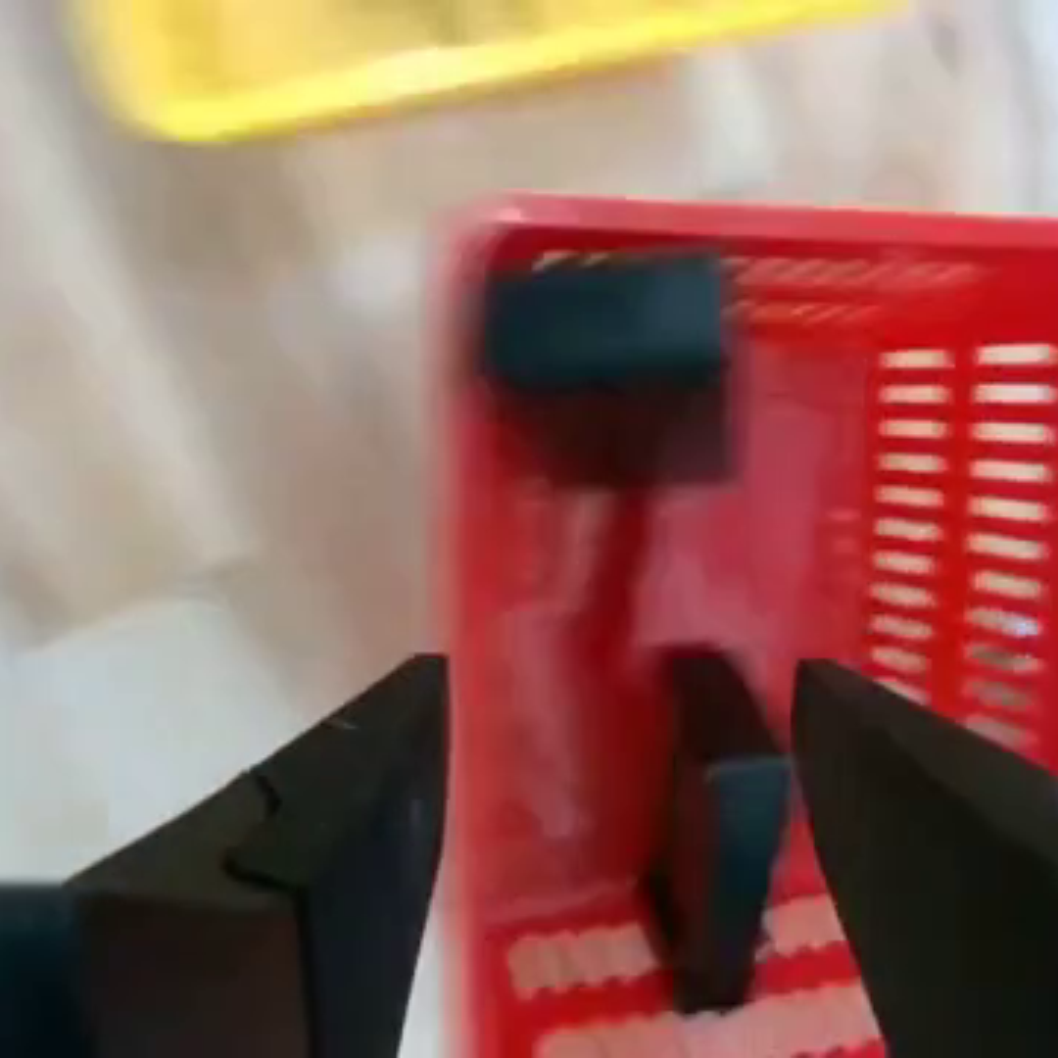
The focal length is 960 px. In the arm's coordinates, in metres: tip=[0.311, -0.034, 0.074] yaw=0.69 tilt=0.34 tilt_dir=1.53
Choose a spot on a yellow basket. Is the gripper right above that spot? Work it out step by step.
Yellow basket: pixel (216, 69)
Where the gripper would land: (490, 582)
Gap right in the image ≈ -0.049 m
Gap up in the image ≈ 0.094 m
Image right, in the arm's axes = (cos(yaw), sin(yaw)) = (cos(0.69), sin(0.69)) = (0.771, 0.637)
Image up, in the arm's axes = (-sin(yaw), cos(yaw)) = (-0.637, 0.771)
Move = gap right × image right + gap up × image up = -0.049 × (0.771, 0.637) + 0.094 × (-0.637, 0.771) = (-0.098, 0.041) m
Target = tip + move = (0.311, -0.034) + (-0.098, 0.041) = (0.213, 0.007) m
Length of the move = √((-0.098)² + 0.041²) = 0.106 m
Lined up (within 0.02 m)? 0.106 ≥ 0.02, so no
